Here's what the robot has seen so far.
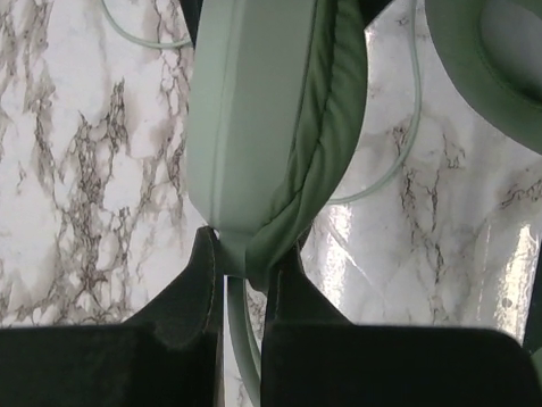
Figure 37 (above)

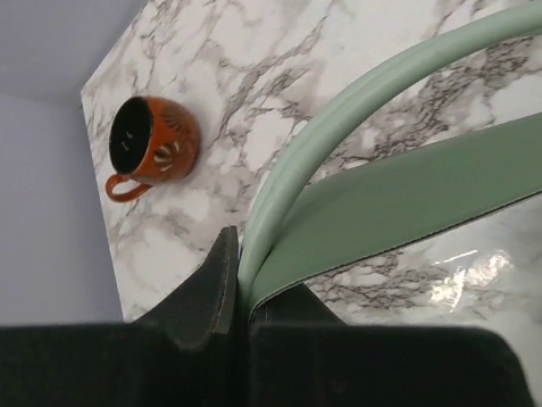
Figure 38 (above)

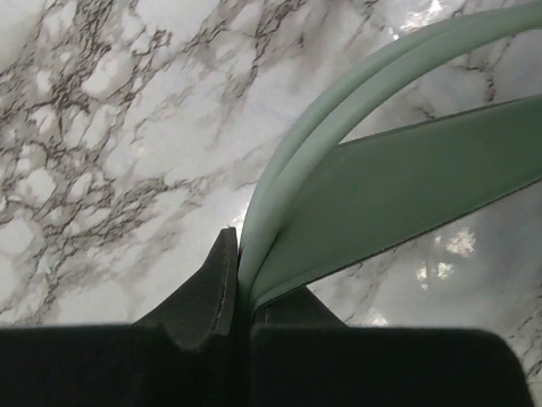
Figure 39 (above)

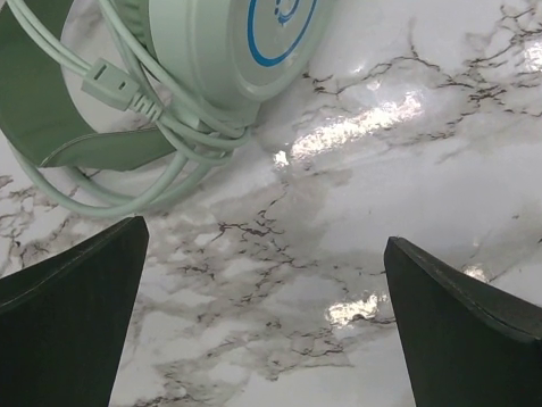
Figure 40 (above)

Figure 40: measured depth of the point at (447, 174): 20.8 centimeters
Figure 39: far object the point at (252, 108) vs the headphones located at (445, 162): the point at (252, 108)
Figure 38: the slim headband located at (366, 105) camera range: 9.8 centimeters
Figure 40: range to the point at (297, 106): 22.7 centimeters
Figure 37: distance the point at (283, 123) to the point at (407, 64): 28.1 centimeters
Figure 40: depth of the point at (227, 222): 24.5 centimeters
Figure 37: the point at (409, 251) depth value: 35.1 centimeters
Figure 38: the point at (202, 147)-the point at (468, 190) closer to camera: the point at (468, 190)
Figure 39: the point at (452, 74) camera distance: 23.0 centimeters
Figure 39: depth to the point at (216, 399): 5.9 centimeters
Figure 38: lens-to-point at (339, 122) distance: 9.8 centimeters
